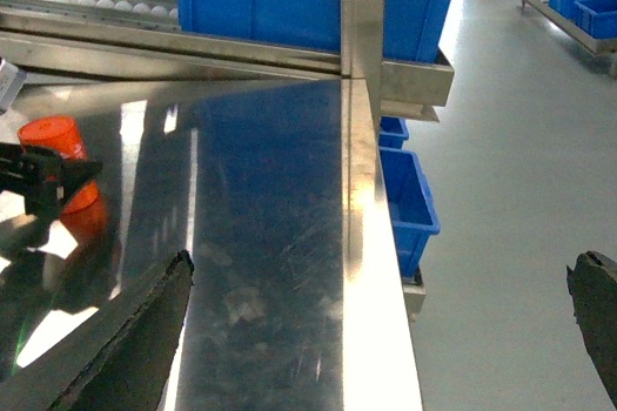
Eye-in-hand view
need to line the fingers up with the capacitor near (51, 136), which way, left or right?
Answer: Left.
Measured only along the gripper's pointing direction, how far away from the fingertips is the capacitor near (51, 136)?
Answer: 28.9 centimetres.
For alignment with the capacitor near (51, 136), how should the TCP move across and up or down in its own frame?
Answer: Left by 26.6 centimetres / down by 12.1 centimetres.
